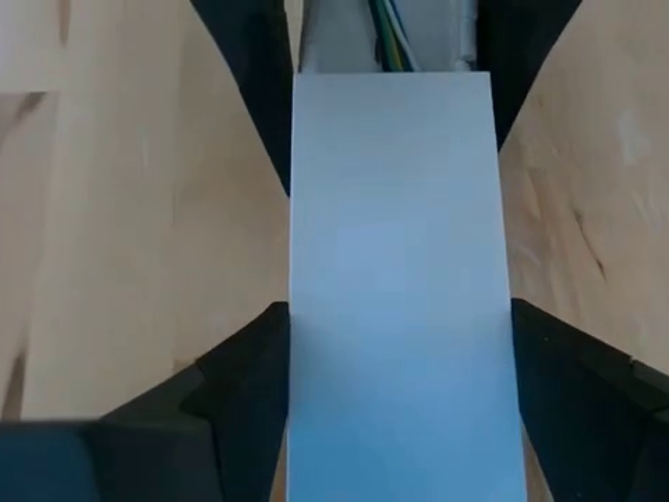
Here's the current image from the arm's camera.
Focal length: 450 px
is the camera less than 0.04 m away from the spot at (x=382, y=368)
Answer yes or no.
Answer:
no
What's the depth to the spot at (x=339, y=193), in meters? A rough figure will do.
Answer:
0.10 m
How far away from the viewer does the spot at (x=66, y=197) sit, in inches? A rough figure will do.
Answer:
6 in
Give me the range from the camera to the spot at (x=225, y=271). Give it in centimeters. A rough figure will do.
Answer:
15 cm
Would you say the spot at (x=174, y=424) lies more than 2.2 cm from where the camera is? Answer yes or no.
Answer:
yes
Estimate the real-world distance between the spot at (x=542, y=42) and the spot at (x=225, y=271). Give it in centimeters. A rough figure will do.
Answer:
11 cm
